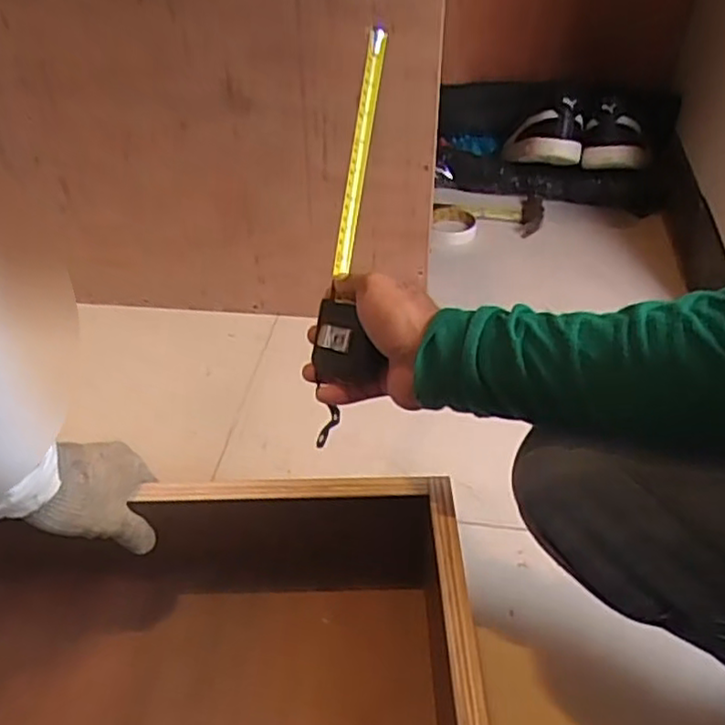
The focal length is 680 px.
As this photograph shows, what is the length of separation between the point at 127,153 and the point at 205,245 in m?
0.146

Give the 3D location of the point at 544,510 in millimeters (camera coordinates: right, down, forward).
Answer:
(118, 96, 442)

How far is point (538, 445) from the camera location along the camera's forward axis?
0.456 meters

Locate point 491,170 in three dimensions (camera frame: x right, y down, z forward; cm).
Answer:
(22.1, -32.9, 117.0)

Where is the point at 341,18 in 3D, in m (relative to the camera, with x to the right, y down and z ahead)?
(-0.021, -0.345, 0.684)

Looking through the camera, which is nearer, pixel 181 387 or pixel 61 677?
pixel 61 677

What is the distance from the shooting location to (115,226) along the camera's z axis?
35.26 inches

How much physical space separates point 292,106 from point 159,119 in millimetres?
160

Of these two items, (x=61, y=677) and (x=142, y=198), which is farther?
(x=142, y=198)

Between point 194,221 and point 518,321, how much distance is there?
561mm

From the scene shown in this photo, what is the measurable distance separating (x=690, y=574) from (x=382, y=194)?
0.540 m

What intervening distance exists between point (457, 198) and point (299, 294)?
36.9 cm

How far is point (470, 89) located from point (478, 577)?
2.863 feet

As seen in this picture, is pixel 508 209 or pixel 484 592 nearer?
pixel 484 592

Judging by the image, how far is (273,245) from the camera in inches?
35.05

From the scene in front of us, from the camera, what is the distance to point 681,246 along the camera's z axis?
1020 millimetres

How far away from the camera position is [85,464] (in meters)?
0.534

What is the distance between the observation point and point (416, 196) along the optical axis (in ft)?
2.661

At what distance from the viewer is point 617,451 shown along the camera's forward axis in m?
0.416

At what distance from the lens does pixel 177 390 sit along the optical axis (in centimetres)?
84.8

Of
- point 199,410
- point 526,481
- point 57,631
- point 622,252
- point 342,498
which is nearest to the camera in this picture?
point 526,481

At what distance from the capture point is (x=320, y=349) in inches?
21.67

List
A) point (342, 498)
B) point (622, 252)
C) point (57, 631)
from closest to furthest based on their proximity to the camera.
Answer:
point (342, 498) → point (57, 631) → point (622, 252)
